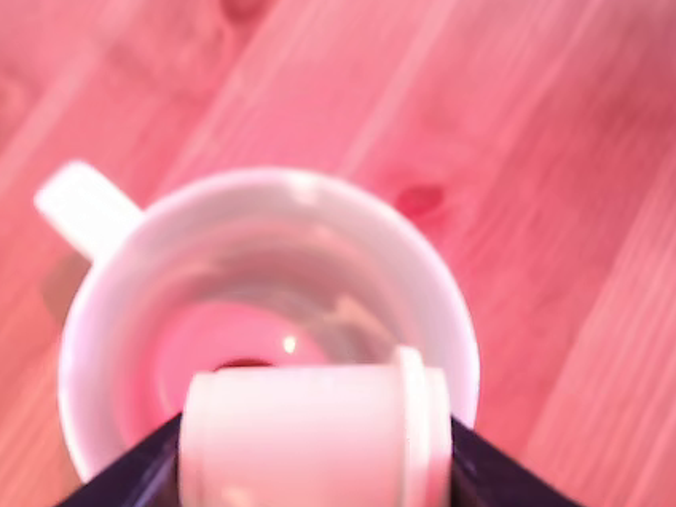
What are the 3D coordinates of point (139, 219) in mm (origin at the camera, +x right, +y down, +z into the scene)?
(-40, -7, 142)

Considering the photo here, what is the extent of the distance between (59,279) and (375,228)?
0.367 feet

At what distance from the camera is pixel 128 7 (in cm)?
23.7

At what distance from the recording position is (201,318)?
0.210 m

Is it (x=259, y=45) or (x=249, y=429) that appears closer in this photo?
(x=249, y=429)

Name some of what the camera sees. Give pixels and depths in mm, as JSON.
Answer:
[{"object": "wooden table", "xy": [592, 121], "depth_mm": 253}, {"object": "mug", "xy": [121, 282], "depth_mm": 145}]

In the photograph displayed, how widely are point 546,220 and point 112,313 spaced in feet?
0.497

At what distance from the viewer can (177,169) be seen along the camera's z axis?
227 mm

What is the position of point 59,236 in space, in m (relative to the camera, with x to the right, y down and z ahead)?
(-0.086, -0.005, 0.217)

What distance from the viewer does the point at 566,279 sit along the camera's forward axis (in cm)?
23.9

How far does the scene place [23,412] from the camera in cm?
20.4

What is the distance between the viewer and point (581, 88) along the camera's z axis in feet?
0.837

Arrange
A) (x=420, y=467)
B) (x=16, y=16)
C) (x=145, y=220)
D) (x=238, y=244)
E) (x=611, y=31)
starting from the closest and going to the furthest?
(x=420, y=467) < (x=145, y=220) < (x=238, y=244) < (x=16, y=16) < (x=611, y=31)

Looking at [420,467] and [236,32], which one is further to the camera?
[236,32]

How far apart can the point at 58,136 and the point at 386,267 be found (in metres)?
0.125

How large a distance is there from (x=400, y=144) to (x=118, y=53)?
0.097 meters

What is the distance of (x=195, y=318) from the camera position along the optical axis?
20.9 cm

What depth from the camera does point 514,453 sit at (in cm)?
22.4
